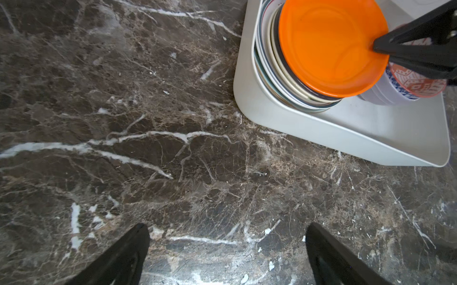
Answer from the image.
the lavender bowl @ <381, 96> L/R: right
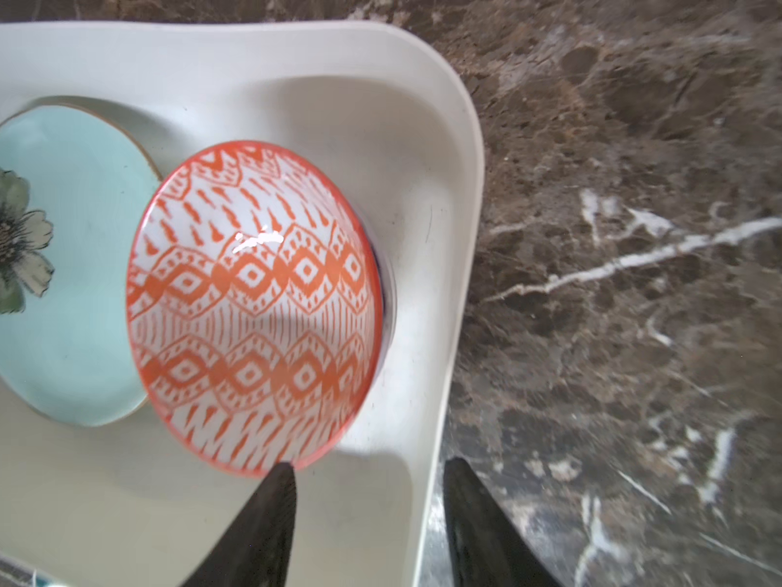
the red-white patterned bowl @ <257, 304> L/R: left
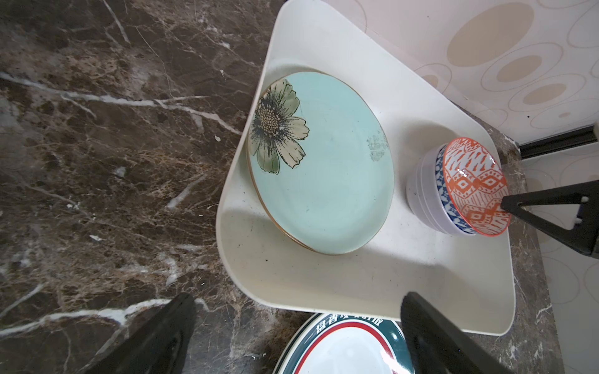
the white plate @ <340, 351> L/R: right
